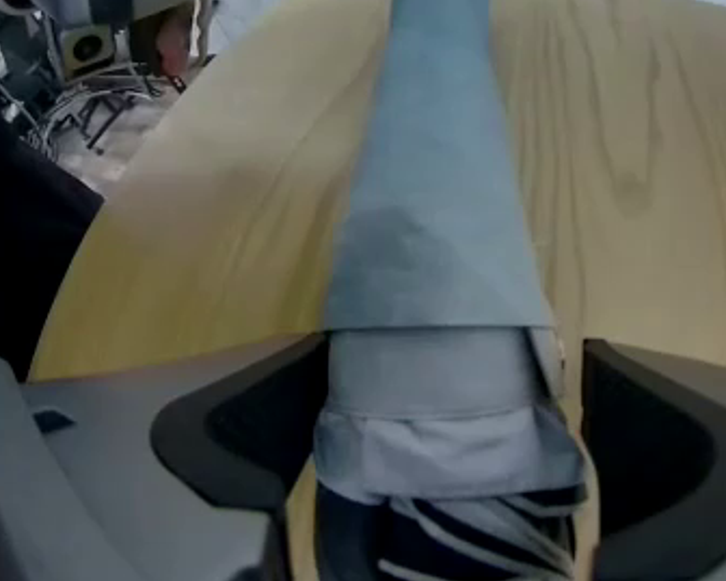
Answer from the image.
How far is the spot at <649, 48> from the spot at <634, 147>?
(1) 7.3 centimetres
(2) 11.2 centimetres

(2) 11.2 centimetres

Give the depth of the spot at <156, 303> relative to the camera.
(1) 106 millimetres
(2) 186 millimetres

(2) 186 millimetres

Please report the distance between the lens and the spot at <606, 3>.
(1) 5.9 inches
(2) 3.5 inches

(1) 5.9 inches

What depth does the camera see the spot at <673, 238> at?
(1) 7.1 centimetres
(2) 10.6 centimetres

(2) 10.6 centimetres

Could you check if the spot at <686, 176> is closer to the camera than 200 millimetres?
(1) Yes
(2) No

(1) Yes

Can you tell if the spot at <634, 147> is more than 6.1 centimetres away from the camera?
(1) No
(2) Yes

(2) Yes

